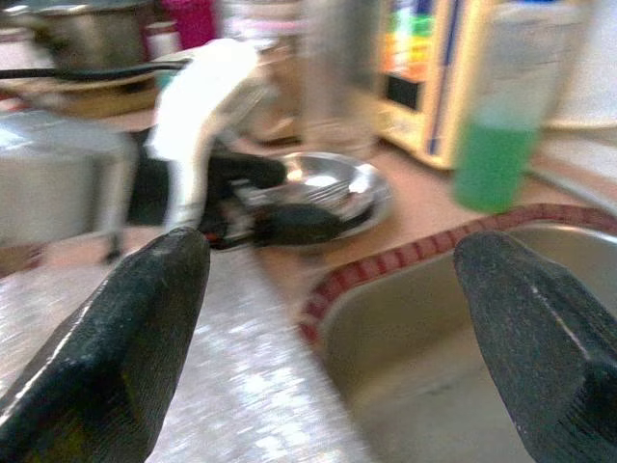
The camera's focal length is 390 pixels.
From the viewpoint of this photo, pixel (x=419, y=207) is 37.6 centimeters away.
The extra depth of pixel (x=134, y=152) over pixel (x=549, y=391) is 13.4 centimeters.
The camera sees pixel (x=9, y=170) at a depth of 16.4 centimeters.
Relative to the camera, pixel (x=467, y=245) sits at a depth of 9.4 centimeters.
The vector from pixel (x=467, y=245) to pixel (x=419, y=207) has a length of 29.2 centimeters.
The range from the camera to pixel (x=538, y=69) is 29.1 centimeters.
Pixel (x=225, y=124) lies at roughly 20.6 centimeters from the camera.
